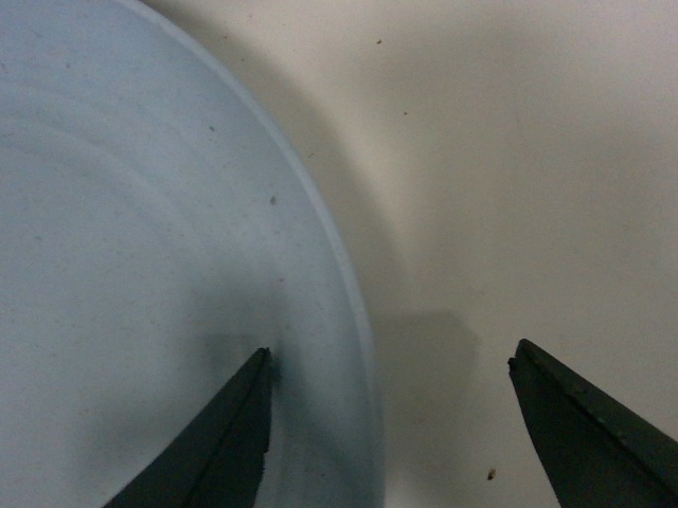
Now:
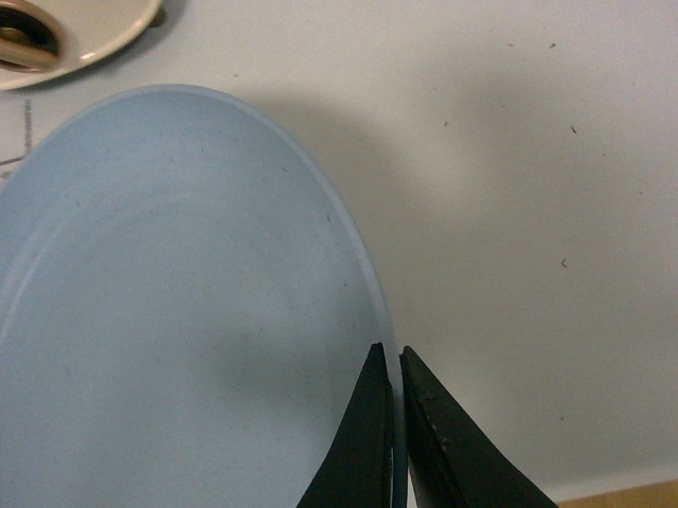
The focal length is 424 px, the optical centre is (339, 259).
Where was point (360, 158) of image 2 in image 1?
[539, 216]
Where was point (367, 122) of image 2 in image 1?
[553, 155]
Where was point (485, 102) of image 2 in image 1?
out of view
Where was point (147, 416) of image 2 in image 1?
out of view
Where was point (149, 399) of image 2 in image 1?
out of view
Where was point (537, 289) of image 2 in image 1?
out of view
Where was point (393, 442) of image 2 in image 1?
on the gripper
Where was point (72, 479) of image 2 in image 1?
out of view
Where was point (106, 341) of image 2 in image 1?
out of view
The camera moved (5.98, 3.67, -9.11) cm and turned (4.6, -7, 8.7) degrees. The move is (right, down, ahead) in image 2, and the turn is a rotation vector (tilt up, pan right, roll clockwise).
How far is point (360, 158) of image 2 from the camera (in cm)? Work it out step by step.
Match in image 1: (539, 216)
Lens distortion: small
With the camera's turn undone = (539, 216) rotated by (-4.6, 7, -8.7) degrees = (597, 213)
Shift in x = 597 - 360 = 237 px
Pixels from centre = 597 - 339 = 258 px
Depth = (focal length * move right - pixels from centre * move ahead) / shift = (424 * 5.98 - 258 * (-9.11)) / 237 = (2535.52 - (-2350.38)) / 237 = 4885.9 / 237 = 20.6 cm
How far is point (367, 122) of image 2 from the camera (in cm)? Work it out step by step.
Match in image 1: (553, 155)
Lens distortion: small
With the camera's turn undone = (553, 155) rotated by (-4.6, 7, -8.7) degrees = (600, 148)
Shift in x = 600 - 367 = 233 px
Pixels from centre = 600 - 339 = 261 px
Depth = (focal length * move right - pixels from centre * move ahead) / shift = (424 * 5.98 - 261 * (-9.11)) / 233 = (2535.52 - (-2377.71)) / 233 = 4913.23 / 233 = 21.1 cm
